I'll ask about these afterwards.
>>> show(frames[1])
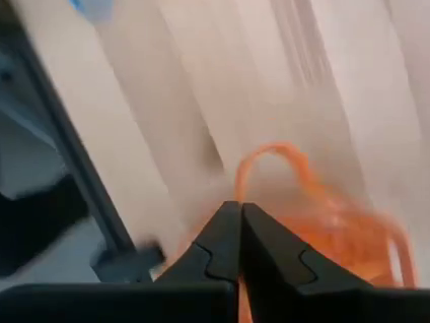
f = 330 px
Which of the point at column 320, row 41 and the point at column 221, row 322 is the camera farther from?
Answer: point at column 320, row 41
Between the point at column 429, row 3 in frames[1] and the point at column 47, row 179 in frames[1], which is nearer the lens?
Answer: point at column 429, row 3 in frames[1]
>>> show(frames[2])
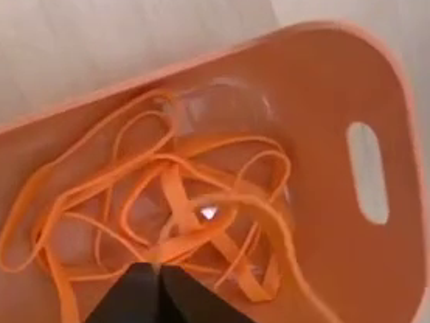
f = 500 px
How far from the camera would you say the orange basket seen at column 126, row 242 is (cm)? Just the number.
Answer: 16.6
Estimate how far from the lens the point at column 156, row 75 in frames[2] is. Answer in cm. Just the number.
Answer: 14.2
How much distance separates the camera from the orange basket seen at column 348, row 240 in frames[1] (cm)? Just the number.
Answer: 24.1
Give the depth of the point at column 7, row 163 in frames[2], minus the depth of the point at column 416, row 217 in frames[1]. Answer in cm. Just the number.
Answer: -9.0
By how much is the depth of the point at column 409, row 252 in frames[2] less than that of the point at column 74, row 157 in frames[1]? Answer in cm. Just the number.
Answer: 8.5
